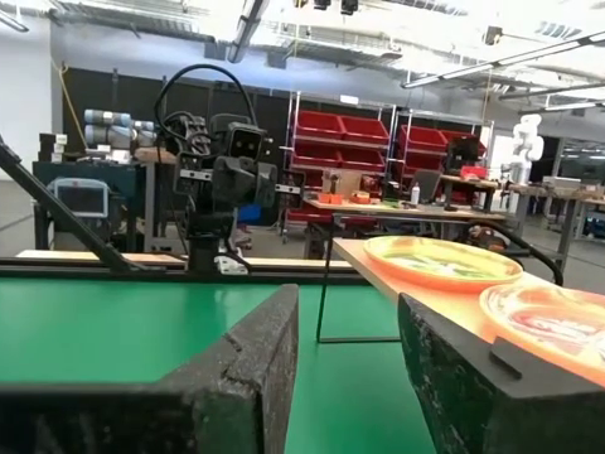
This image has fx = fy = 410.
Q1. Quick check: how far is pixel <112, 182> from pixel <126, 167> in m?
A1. 0.12

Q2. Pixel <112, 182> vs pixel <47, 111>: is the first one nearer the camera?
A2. yes

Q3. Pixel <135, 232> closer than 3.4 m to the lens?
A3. yes

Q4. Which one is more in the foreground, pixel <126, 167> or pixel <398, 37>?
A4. pixel <126, 167>

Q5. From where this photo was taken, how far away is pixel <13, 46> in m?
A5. 4.15

